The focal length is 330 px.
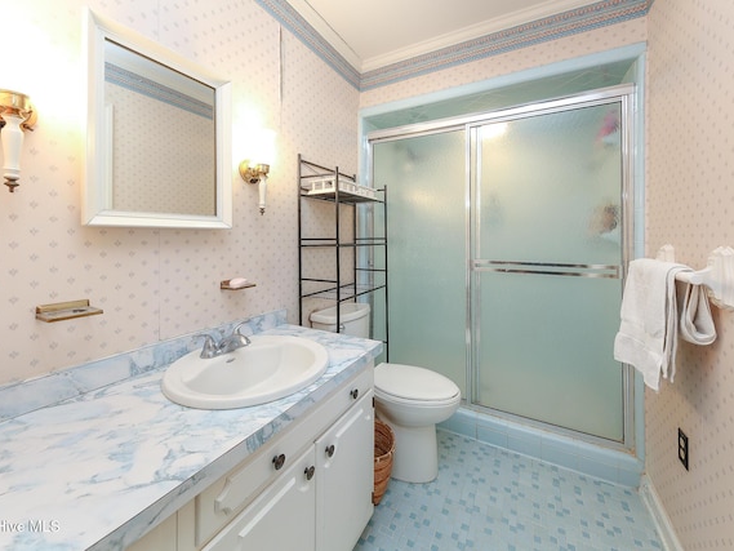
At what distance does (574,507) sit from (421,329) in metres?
1.19

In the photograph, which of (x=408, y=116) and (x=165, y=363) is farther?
(x=408, y=116)

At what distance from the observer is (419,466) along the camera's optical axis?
169 cm

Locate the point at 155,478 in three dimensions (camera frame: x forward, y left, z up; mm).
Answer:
(577, 384, -366)

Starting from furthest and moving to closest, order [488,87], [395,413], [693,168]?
[488,87] → [395,413] → [693,168]

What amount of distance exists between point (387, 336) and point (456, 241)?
2.66 feet

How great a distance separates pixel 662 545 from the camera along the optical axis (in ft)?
4.47

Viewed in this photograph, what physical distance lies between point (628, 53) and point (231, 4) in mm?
1920

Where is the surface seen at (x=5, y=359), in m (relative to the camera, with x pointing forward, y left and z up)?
(0.79, 0.91, -0.21)

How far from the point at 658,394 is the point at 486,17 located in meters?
2.15

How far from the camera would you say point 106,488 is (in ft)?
1.79

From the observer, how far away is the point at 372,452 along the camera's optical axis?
1.34 m

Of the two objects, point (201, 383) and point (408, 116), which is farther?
point (408, 116)

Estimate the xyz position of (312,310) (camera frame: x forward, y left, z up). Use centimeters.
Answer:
(189, 32, -20)

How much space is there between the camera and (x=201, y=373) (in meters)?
1.04

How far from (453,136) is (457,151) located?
0.11 metres

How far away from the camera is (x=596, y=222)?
1824 mm

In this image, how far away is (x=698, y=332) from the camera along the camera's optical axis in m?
1.09

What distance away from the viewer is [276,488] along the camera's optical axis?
2.75 ft

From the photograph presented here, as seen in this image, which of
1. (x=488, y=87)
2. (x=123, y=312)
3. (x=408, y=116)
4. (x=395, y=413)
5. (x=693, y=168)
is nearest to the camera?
(x=123, y=312)

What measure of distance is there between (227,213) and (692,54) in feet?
5.89

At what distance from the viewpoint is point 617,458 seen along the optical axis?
5.69 feet
